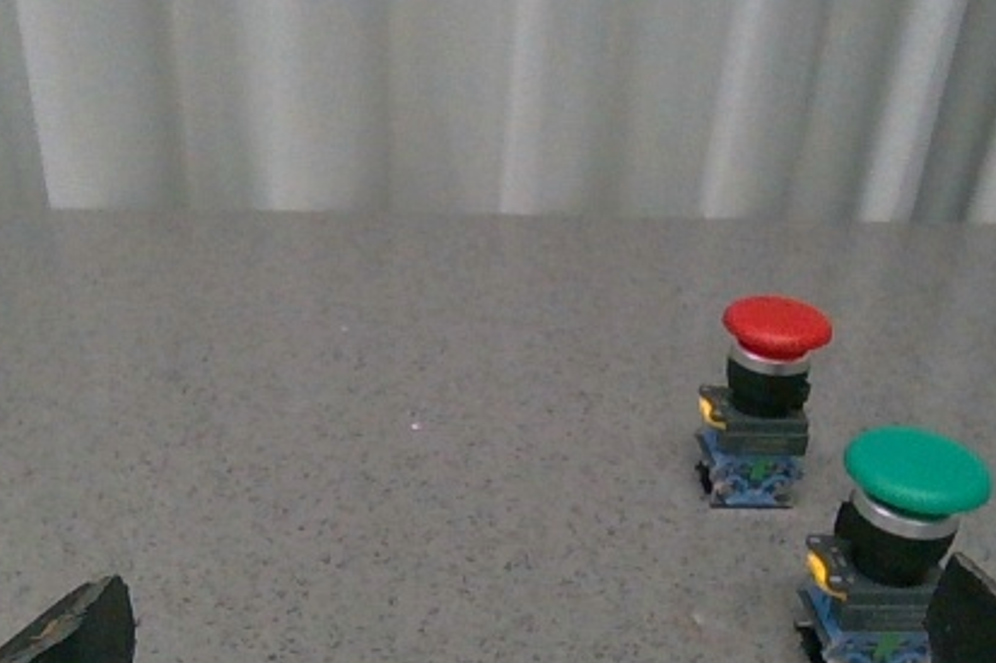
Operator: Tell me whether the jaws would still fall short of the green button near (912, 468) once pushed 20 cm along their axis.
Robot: No
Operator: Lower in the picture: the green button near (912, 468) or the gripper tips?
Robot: The gripper tips
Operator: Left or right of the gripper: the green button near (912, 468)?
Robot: Right
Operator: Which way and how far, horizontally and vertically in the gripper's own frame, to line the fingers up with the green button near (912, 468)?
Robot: Right: 12.8 cm / down: 8.2 cm
